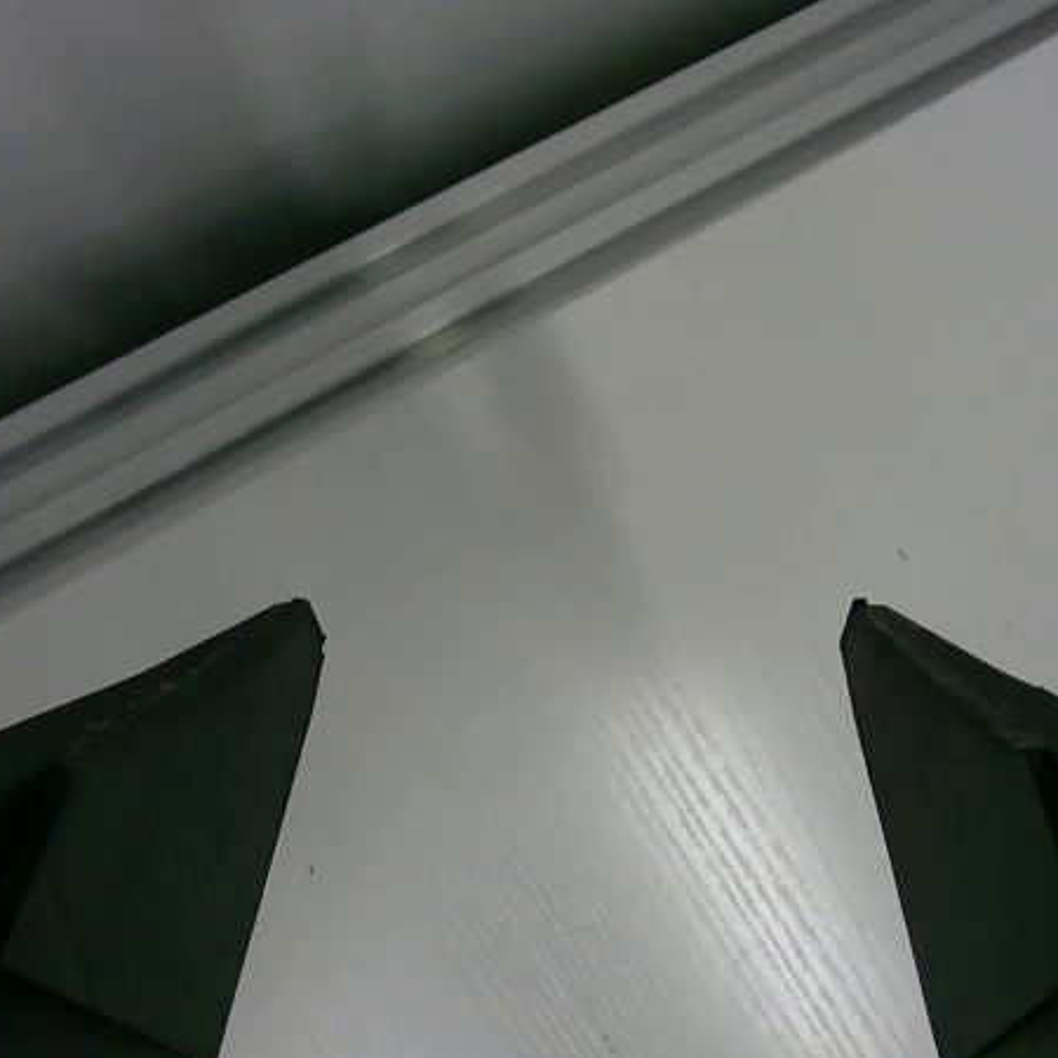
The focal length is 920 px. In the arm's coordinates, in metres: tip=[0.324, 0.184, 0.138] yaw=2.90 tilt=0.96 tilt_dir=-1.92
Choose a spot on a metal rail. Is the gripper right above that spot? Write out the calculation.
Metal rail: pixel (447, 264)
Going straight down, the gripper lands at: (529, 606)
Gap right in the picture ≈ -0.026 m
Gap up in the picture ≈ 0.114 m
Picture right, in the arm's axes = (cos(yaw), sin(yaw)) = (cos(2.90), sin(2.90)) = (-0.971, 0.239)
Picture up, in the arm's axes = (-sin(yaw), cos(yaw)) = (-0.239, -0.971)
Move = gap right × picture right + gap up × picture up = -0.026 × (-0.971, 0.239) + 0.114 × (-0.239, -0.971) = (-0.002, -0.117) m
Target = tip + move = (0.324, 0.184) + (-0.002, -0.117) = (0.322, 0.067) m
Distance to move = √((-0.002)² + (-0.117)²) = 0.117 m
Lined up (within 0.02 m)? 0.117 ≥ 0.02, so no
